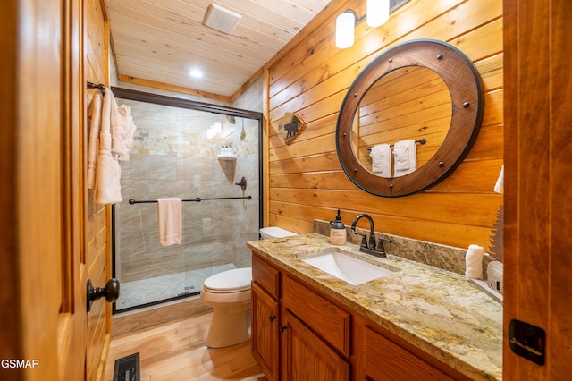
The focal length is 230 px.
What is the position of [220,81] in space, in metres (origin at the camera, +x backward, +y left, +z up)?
(-2.88, 0.81, 1.33)

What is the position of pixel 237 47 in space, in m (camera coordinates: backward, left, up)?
(-2.18, 0.45, 1.32)

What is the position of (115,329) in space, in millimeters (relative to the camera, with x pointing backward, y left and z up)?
(-1926, 1398, -1141)

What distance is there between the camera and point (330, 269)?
1.37 metres

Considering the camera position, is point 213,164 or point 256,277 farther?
point 213,164

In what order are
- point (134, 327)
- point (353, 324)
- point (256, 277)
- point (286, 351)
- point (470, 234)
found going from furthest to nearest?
point (134, 327) → point (256, 277) → point (286, 351) → point (470, 234) → point (353, 324)

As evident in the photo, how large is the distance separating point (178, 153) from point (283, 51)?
172cm

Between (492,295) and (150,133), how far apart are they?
3.17 m

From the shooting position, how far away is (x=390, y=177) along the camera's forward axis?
1.28 m

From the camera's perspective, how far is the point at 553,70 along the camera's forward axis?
0.35 meters

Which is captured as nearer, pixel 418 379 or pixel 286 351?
pixel 418 379

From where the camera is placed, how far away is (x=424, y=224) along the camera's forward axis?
1.15m

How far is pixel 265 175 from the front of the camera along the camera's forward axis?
2467 millimetres

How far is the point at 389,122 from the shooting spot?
1.29 meters

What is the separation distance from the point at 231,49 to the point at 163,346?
260 cm

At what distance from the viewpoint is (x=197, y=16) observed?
5.86 ft

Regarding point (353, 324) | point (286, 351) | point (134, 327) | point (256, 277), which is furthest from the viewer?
point (134, 327)

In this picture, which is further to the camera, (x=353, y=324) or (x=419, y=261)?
(x=419, y=261)

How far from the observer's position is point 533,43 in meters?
0.37

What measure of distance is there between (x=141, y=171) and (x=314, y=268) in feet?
8.15

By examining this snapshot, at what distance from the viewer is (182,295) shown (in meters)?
2.30

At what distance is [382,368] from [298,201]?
138 centimetres

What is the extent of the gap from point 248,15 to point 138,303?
8.54 feet
